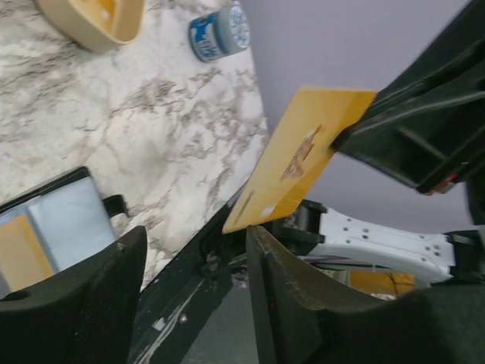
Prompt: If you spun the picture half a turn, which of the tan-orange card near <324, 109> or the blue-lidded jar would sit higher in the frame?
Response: the tan-orange card

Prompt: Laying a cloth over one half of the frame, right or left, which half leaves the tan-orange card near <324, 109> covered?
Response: right

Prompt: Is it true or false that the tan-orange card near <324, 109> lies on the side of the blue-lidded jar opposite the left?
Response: true

